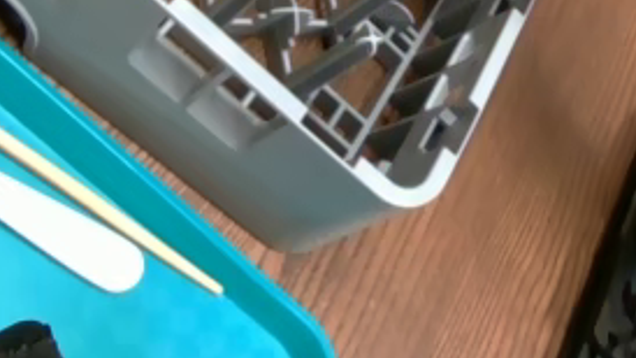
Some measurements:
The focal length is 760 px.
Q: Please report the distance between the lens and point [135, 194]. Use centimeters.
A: 35.5 centimeters
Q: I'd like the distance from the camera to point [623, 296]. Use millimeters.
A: 480 millimeters
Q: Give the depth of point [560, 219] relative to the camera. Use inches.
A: 19.8 inches
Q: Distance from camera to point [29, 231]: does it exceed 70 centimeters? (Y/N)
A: N
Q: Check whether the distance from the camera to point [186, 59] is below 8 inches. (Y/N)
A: N
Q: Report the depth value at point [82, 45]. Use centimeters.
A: 32.5 centimeters
